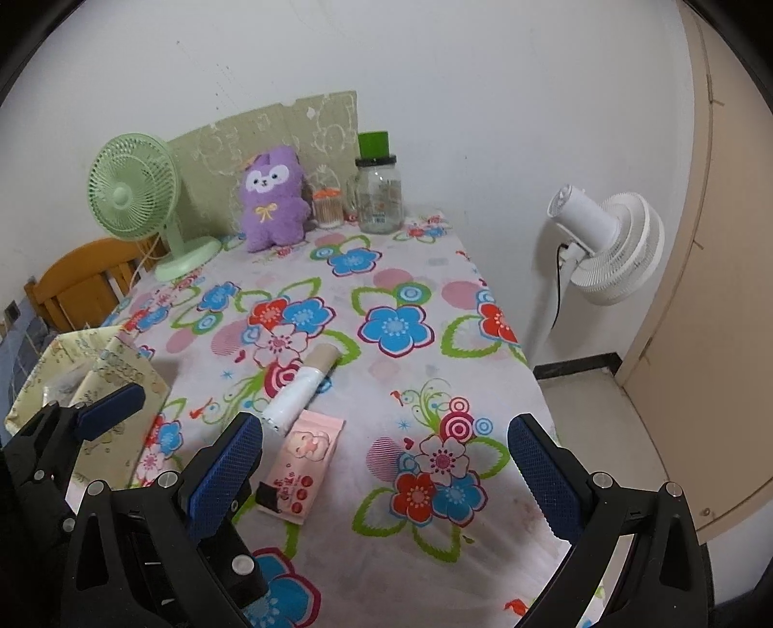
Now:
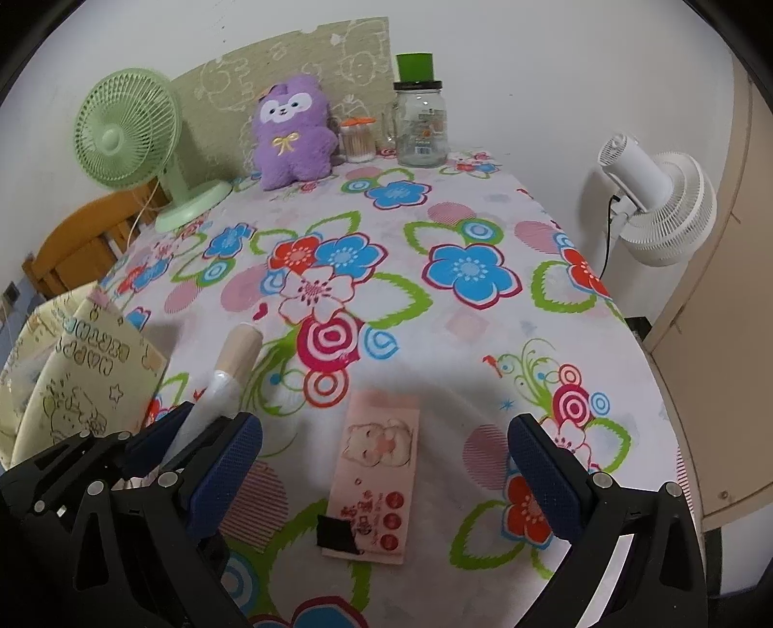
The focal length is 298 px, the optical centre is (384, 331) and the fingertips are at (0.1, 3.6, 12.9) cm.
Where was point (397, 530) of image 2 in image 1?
[303, 500]
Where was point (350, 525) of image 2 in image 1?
[276, 492]
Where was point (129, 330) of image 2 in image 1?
[144, 363]
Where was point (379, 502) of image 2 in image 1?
[297, 480]
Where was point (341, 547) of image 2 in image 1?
[269, 506]
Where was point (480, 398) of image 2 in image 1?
[384, 419]
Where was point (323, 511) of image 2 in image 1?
[263, 480]
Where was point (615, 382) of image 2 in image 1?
[501, 410]
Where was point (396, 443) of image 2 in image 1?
[318, 446]
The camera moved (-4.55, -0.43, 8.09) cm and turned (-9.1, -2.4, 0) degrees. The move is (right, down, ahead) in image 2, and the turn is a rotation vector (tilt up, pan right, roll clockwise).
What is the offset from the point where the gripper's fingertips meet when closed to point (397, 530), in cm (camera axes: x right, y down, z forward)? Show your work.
Same point in image 1: (303, 500)
Lens distortion: significant, but it mostly cancels in the depth
With the camera's turn undone = (303, 500) rotated by (9.1, 2.4, 0) degrees = (322, 441)
Parallax in y = 441 - 530 = -89 px
Pixels from centre = 441 - 331 = 110 px
Depth = (focal length * move down - pixels from centre * move ahead) / parallax = (298 * (-0.43) - 110 * 8.09) / (-89) = (-128.14 - 889.9) / (-89) = -1018.04 / (-89) = 11.4 cm
Right of the camera ~ 0.6 cm
Down from the camera ~ 9.1 cm
Offset = (right, down, depth) - fingertips = (0.6, 9.1, 11.4) - (0.1, 3.6, 12.9) = (0.5, 5.5, -1.5) cm
Between the fingers? no
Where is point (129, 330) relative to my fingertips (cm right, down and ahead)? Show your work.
Same point in image 1: (144, 363)
Lens distortion: too large to triangulate
Depth by eye ~ 16.0 cm
Right of the camera ~ -18.8 cm
Down from the camera ~ 0.0 cm
Offset = (right, down, depth) - fingertips = (-18.8, 0.0, 16.0) - (0.1, 3.6, 12.9) = (-18.9, -3.6, 3.1) cm
Between the fingers? no
